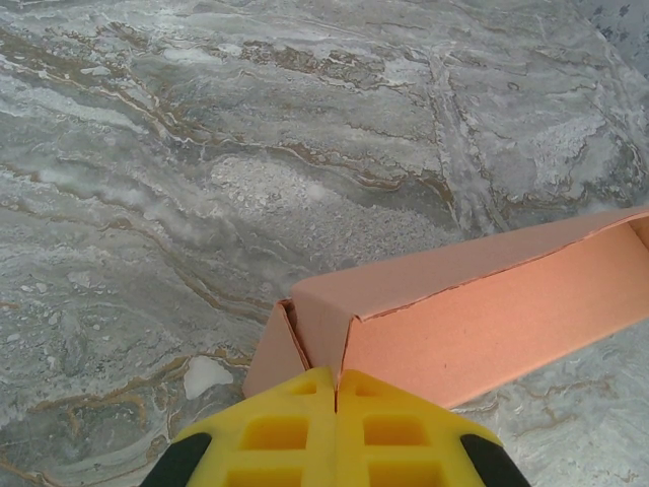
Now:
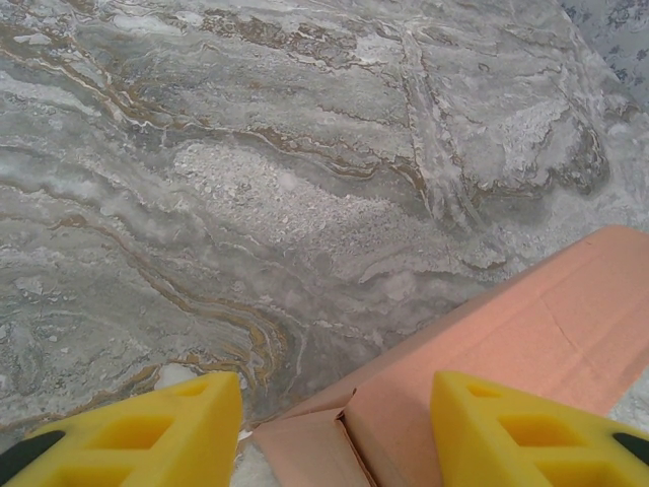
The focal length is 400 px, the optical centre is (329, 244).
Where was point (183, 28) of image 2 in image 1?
[223, 58]
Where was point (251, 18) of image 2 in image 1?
[286, 47]
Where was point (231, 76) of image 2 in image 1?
[266, 98]
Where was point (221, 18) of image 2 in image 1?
[258, 48]
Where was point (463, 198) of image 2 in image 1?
[492, 210]
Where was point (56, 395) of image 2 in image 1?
[96, 378]
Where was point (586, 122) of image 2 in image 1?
[625, 137]
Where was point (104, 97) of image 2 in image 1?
[152, 118]
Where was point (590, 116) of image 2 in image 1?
[630, 130]
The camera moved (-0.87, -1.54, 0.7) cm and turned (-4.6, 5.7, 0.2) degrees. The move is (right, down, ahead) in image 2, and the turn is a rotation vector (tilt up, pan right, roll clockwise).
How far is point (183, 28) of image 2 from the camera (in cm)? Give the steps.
Match in image 1: (223, 58)
Lens distortion: small
Corrected for the turn = (223, 58) rotated by (4.6, -5.7, -0.2) degrees = (173, 11)
Disparity in y = 11 - 28 = -17 px
Pixels from centre = 11 - 244 = -233 px
Depth = (focal length × move down - pixels from centre × move ahead) / disparity = (400 × (-1.54) - (-233) × 0.7) / (-17) = (-616 - (-163.1)) / (-17) = -452.9 / (-17) = 26.6 cm
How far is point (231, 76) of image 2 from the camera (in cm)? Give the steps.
Match in image 1: (266, 98)
Lens distortion: small
Corrected for the turn = (266, 98) rotated by (4.6, -5.7, -0.2) degrees = (221, 57)
Disparity in y = 57 - 76 = -19 px
Pixels from centre = 57 - 244 = -187 px
Depth = (focal length × move down - pixels from centre × move ahead) / disparity = (400 × (-1.54) - (-187) × 0.7) / (-19) = (-616 - (-130.9)) / (-19) = -485.1 / (-19) = 25.5 cm
